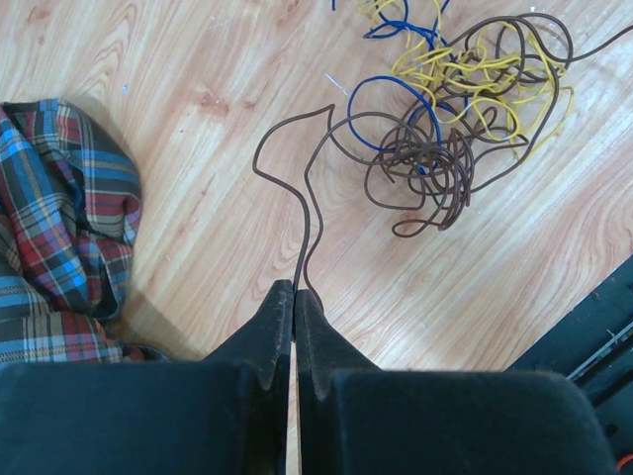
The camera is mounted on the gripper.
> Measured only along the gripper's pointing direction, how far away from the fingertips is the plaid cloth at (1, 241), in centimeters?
10.8 centimeters
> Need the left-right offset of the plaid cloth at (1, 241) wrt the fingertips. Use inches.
8.3 inches left
